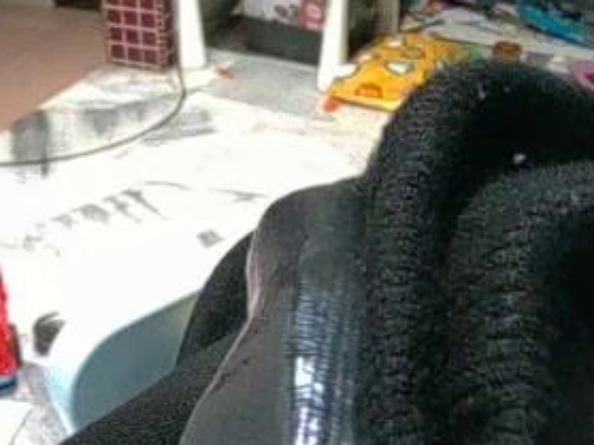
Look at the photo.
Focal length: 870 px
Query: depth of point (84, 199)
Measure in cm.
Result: Maybe 169.6 centimeters.
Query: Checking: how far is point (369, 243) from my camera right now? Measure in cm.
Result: Its depth is about 6.9 centimeters.
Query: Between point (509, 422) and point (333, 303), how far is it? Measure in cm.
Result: Just about 1.6 centimeters.
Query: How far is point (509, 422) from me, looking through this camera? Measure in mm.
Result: Approximately 57 millimeters.
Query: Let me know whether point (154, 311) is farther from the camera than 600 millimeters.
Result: no
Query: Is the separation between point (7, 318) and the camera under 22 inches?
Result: no
